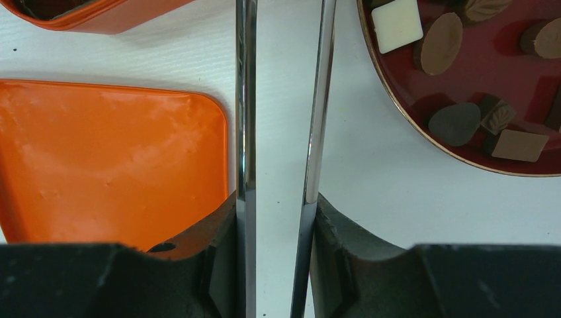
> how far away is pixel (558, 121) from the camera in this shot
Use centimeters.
~20.3 centimeters.
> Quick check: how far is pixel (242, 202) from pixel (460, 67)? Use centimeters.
~18.0 centimeters.
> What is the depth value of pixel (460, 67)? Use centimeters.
~19.5 centimeters.
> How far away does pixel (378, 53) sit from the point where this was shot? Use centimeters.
~18.3 centimeters.
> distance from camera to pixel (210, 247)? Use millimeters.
~73 millimeters.
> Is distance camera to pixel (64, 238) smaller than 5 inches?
No.
